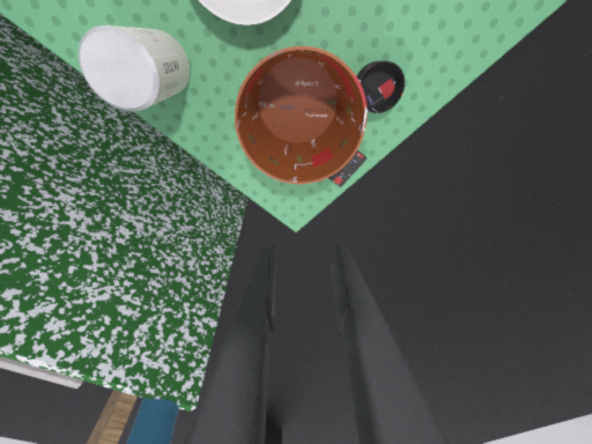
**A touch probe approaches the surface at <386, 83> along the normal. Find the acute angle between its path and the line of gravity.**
0°.

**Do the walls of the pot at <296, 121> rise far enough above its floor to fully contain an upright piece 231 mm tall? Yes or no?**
No.

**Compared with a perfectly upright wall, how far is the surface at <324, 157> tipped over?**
5°.

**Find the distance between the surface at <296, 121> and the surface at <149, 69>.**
198 mm.

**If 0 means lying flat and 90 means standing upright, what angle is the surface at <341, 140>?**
84°.

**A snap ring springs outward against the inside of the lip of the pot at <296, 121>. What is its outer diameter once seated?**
137 mm.

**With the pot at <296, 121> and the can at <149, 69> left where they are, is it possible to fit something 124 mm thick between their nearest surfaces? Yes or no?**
No.

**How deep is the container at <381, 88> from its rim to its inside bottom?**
29 mm.

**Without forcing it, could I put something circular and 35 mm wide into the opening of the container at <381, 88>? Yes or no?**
Yes.

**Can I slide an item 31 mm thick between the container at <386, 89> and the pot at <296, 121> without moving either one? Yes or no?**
No.

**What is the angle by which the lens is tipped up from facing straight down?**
35°.

